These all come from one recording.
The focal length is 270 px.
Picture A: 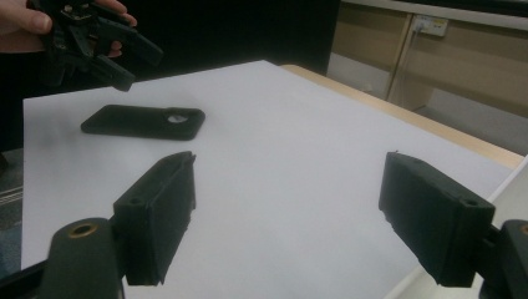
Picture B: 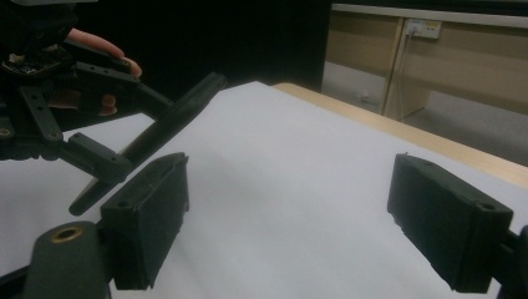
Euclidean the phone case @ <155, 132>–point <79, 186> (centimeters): 23.0
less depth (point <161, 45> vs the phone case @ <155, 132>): phone case @ <155, 132>
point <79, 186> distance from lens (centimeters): 33.3
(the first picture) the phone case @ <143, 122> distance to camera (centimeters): 39.3
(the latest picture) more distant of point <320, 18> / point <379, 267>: point <320, 18>
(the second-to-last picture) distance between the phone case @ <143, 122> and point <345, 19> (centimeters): 181.1
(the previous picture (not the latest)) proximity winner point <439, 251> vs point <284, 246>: point <439, 251>
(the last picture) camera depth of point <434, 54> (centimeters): 141.8
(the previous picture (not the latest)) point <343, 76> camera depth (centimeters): 250.8
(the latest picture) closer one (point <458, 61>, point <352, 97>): point <458, 61>
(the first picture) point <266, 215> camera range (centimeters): 26.4
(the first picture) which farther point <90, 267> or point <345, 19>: point <345, 19>
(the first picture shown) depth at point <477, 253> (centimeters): 6.8
